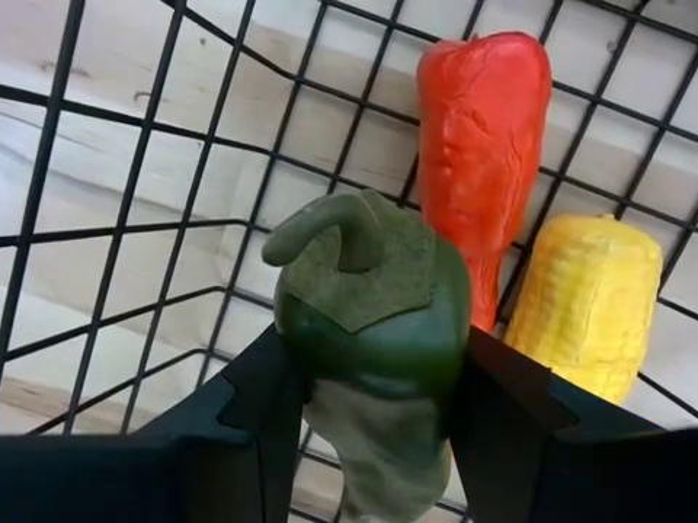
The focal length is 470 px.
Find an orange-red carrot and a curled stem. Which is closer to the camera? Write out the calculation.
Orange-red carrot: at (483, 131), depth ≈ 13.9 cm
Curled stem: at (354, 225), depth ≈ 8.2 cm
Comparison: 8.2 < 13.9
Closer to the camera: curled stem
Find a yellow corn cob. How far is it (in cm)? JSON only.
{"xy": [586, 304], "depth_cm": 14.4}
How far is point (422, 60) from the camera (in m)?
0.150
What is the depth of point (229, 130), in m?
0.183
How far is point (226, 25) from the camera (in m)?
0.176
